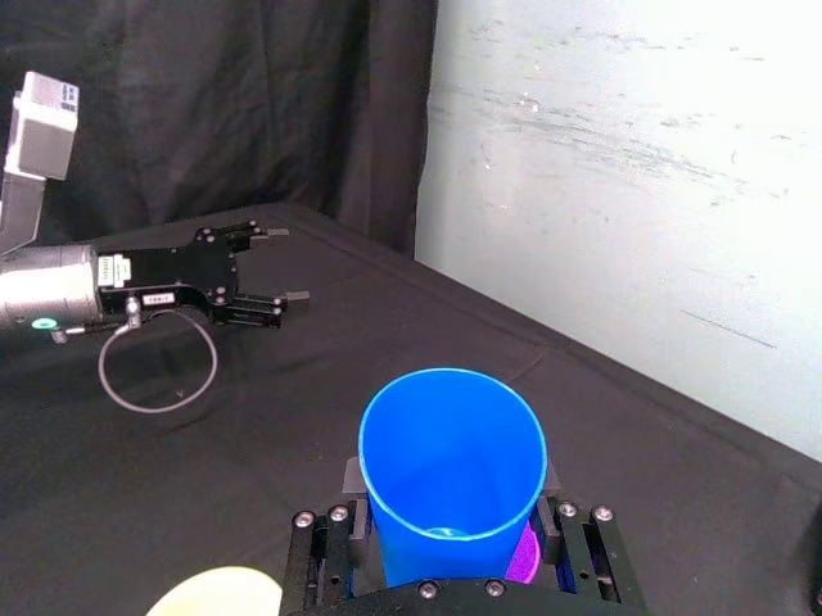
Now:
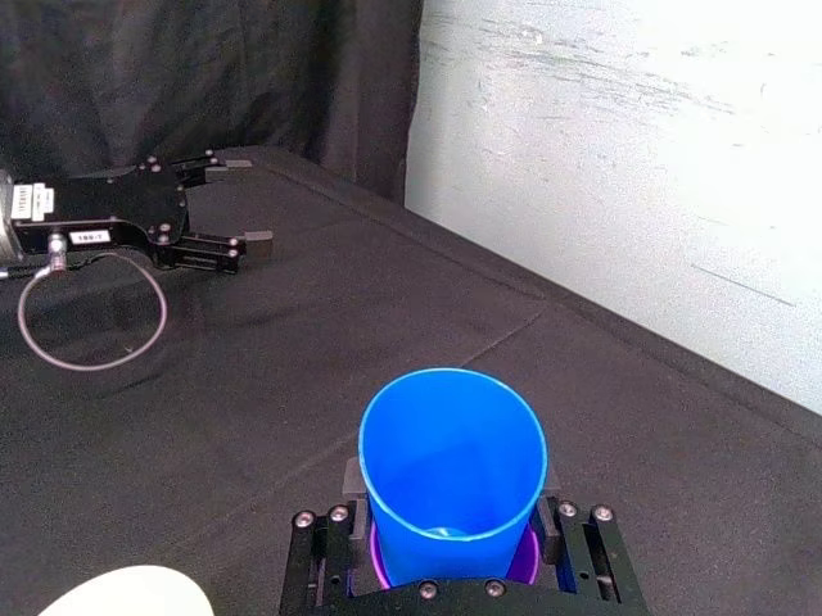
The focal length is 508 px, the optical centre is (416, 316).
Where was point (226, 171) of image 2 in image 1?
[267, 238]
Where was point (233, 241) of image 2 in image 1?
[276, 301]
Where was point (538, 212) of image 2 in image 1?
[539, 261]
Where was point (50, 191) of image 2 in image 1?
[127, 261]
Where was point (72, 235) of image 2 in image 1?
[144, 298]
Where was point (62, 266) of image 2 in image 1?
[137, 324]
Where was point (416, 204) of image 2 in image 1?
[425, 255]
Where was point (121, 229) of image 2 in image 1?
[184, 292]
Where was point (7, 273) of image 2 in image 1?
[83, 329]
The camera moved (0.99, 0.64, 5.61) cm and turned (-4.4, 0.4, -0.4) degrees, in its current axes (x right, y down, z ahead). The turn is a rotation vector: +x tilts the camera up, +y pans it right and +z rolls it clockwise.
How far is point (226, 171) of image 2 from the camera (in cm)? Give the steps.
In image 1: (267, 238)
Lens distortion: small
With the camera's turn undone = (267, 238) rotated by (4.4, -0.4, 0.4) degrees = (262, 196)
Disparity in x = 262 - 226 = 36 px
Pixels from centre = 262 - 416 = -154 px
Depth = (focal length * move right - pixels from centre * move ahead) / disparity = (508 * 0.99 - (-154) * 5.61) / 36 = (502.92 - (-863.94)) / 36 = 1366.86 / 36 = 38.0 cm
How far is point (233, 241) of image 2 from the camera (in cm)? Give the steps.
In image 1: (276, 301)
Lens distortion: small
With the camera's turn undone = (276, 301) rotated by (4.4, -0.4, 0.4) degrees = (272, 261)
Disparity in x = 272 - 233 = 39 px
Pixels from centre = 272 - 416 = -144 px
Depth = (focal length * move right - pixels from centre * move ahead) / disparity = (508 * 0.99 - (-144) * 5.61) / 39 = (502.92 - (-807.84)) / 39 = 1310.76 / 39 = 33.6 cm
